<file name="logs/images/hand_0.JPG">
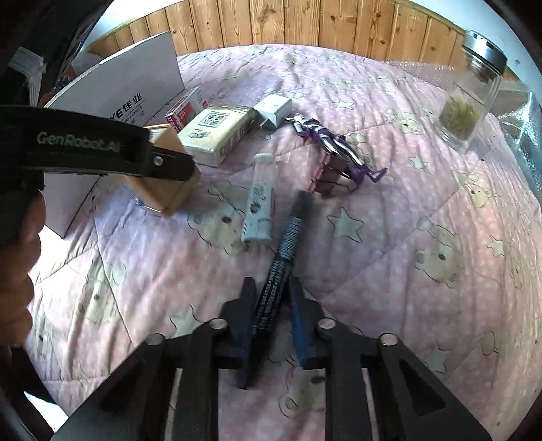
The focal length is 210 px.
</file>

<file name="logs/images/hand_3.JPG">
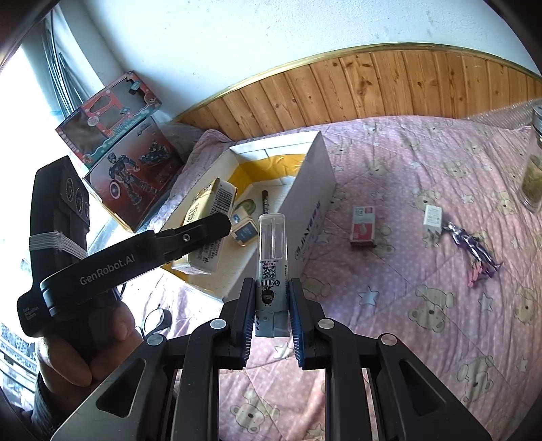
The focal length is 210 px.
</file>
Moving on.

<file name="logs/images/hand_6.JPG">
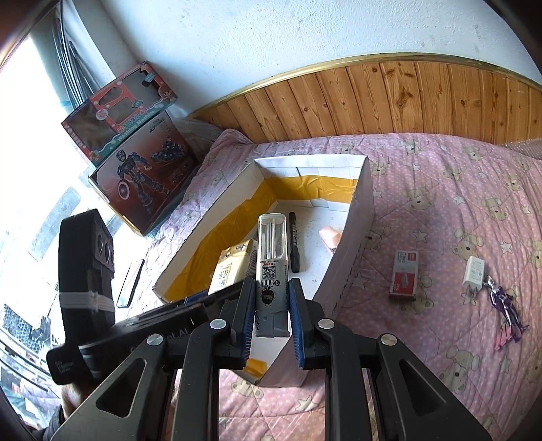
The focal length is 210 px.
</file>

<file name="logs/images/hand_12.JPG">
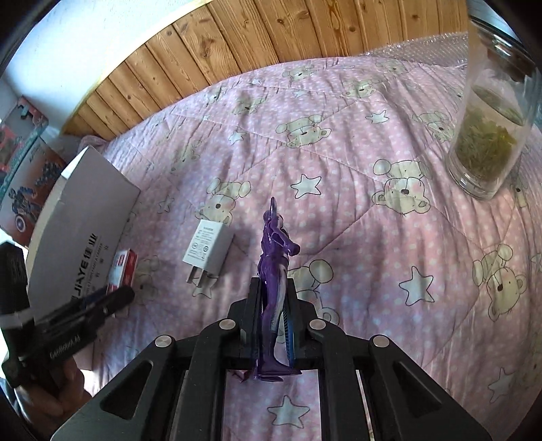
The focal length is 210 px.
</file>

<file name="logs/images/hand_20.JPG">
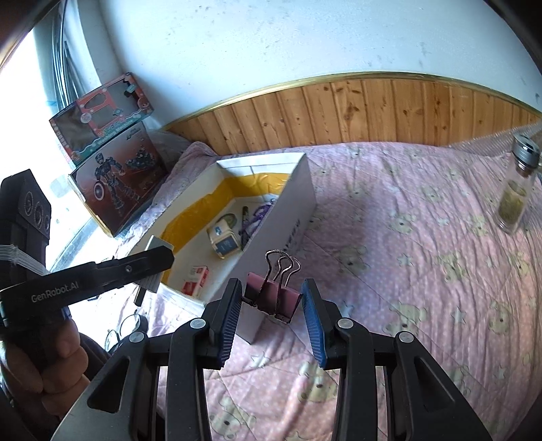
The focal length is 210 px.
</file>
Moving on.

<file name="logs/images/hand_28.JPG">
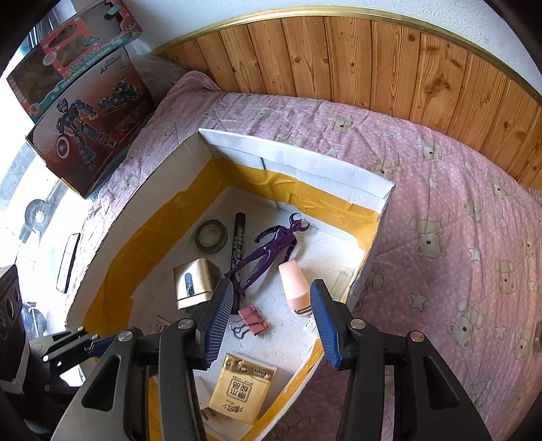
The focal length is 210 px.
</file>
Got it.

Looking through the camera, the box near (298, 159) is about 0.172 m away.
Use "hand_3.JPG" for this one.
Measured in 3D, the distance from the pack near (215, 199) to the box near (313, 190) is 0.180 m.
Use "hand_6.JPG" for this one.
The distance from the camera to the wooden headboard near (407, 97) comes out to 0.365 m.
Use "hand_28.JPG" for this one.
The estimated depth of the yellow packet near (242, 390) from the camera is 0.164 m.
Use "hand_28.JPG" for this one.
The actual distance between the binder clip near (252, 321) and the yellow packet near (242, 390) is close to 0.078 m.
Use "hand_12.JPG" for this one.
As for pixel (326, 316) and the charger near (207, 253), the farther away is the charger near (207, 253).
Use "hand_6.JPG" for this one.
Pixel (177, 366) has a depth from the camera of 0.061 m.
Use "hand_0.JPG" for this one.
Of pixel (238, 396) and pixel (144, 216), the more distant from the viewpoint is pixel (144, 216).
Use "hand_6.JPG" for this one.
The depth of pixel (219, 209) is 0.349 m.
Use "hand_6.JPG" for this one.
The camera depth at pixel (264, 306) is 0.111 m.
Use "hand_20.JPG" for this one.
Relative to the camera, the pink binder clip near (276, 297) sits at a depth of 0.112 m.
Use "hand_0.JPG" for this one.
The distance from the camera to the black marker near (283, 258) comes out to 0.125 m.
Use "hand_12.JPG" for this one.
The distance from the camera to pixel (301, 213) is 0.171 m.
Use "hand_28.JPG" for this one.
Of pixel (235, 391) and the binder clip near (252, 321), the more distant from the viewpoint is the binder clip near (252, 321).
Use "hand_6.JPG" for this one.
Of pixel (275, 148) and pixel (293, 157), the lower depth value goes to pixel (293, 157).
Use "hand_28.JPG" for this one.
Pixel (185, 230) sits 0.273 m from the camera.
